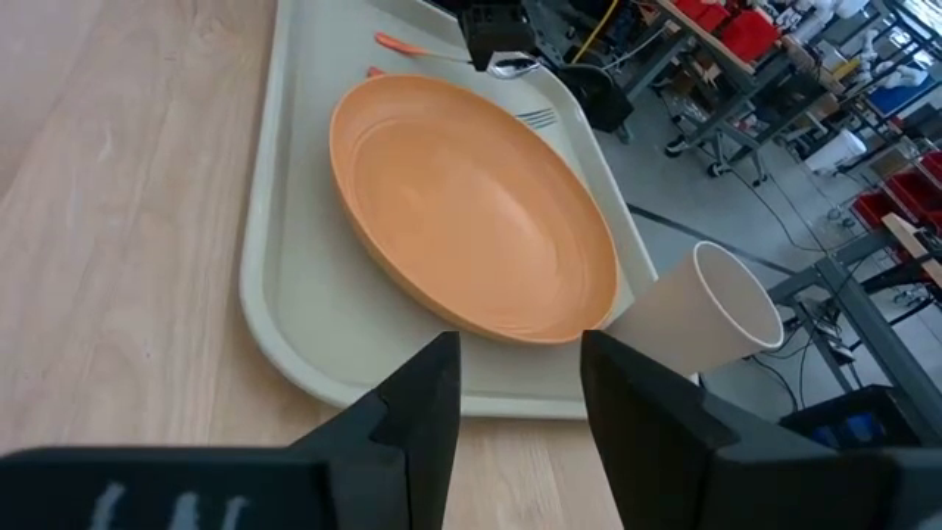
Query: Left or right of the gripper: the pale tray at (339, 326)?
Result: left
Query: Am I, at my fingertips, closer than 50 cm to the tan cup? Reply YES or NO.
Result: YES.
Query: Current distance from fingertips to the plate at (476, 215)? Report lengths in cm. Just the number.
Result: 26.0
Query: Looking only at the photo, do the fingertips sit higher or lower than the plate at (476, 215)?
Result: Lower.
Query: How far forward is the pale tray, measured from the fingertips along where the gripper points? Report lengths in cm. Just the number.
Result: 12.7
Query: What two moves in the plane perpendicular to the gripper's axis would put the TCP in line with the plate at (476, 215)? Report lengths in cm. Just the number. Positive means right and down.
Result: [-0.8, 3.4]
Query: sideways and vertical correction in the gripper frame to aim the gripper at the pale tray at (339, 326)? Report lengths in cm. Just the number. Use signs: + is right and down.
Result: [-8.1, 6.1]
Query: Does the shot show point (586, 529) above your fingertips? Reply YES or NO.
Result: NO.
